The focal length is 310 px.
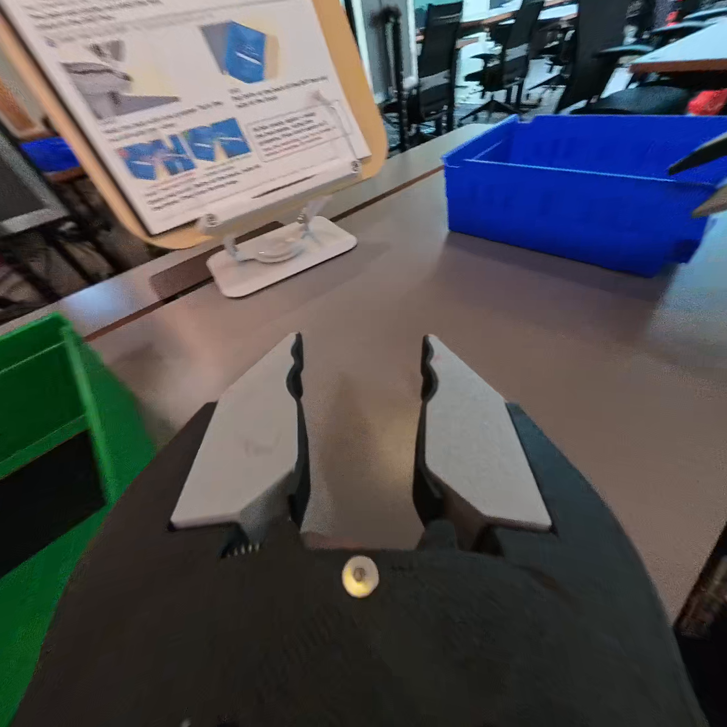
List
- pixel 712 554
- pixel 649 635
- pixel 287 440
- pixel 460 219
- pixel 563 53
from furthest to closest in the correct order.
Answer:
1. pixel 563 53
2. pixel 460 219
3. pixel 712 554
4. pixel 287 440
5. pixel 649 635

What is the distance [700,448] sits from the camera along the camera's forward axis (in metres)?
0.22

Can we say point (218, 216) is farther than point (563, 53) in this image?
No

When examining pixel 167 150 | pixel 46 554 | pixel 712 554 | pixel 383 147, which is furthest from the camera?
pixel 383 147

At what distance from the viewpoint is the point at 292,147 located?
362 millimetres

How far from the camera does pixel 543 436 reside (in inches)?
3.16

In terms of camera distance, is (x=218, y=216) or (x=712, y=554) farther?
(x=218, y=216)

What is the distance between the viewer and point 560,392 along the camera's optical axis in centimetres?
26.6

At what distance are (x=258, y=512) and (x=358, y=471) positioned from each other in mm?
190

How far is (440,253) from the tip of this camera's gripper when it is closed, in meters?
0.34

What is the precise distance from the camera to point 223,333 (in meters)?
0.39

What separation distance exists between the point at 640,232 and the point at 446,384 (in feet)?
1.21

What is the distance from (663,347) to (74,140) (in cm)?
57.9

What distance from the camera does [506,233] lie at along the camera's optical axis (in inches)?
16.50

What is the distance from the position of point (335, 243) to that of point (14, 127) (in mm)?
3971

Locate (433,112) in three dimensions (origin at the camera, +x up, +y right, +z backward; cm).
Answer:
(223.3, 62.5, -271.5)

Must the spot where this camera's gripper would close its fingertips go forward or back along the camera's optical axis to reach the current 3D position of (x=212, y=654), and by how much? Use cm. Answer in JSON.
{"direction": "back", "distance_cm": 11.0}

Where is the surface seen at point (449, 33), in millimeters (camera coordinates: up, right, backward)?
(2542, 664, -2350)

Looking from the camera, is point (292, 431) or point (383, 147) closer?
point (292, 431)

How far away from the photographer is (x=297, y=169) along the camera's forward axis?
365mm

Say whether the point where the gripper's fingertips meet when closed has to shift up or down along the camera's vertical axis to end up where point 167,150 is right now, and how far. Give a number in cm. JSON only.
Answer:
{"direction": "up", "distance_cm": 20.4}

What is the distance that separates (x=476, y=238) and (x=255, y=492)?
1.590 ft

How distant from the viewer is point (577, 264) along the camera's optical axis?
381 mm

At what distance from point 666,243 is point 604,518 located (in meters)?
0.39

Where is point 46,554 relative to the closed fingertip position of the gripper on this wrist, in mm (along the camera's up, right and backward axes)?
(-163, -244, -83)

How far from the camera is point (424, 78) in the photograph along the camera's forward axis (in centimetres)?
246.0

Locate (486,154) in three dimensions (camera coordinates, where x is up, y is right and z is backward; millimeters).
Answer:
(326, 192, -476)
